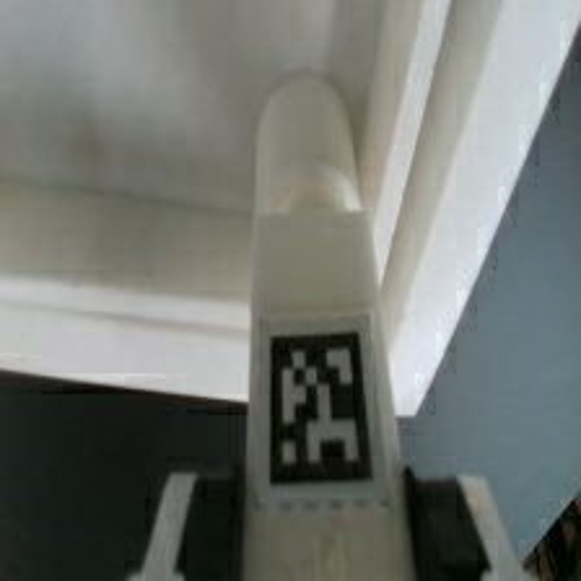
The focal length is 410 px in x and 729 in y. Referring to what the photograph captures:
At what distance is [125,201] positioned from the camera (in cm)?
14.9

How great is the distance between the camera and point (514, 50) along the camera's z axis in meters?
0.102

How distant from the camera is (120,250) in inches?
5.53

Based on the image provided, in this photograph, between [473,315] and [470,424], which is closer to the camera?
[473,315]

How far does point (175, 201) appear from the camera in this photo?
151mm

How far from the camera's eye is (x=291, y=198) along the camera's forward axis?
0.097m

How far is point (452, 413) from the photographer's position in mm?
221

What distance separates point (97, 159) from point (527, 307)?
18.3 centimetres

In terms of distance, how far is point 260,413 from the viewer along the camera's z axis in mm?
74

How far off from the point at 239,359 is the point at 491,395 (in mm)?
141

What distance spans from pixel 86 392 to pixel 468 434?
202mm

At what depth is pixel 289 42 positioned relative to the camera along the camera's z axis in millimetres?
127

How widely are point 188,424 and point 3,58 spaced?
124 mm

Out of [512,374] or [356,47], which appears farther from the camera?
[512,374]

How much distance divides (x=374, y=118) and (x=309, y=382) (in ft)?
0.234

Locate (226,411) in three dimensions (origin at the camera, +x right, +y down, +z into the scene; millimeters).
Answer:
(-35, 36, 211)

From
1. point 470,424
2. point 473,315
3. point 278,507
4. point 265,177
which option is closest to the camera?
point 278,507

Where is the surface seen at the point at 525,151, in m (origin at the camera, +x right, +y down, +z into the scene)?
(0.064, -0.021, 0.114)

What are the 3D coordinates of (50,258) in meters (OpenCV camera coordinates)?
(-0.079, -0.005, 0.133)

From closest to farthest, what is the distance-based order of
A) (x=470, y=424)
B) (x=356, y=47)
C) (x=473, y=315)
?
(x=356, y=47), (x=473, y=315), (x=470, y=424)

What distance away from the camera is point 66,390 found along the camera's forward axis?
199mm

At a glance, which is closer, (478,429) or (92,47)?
(92,47)
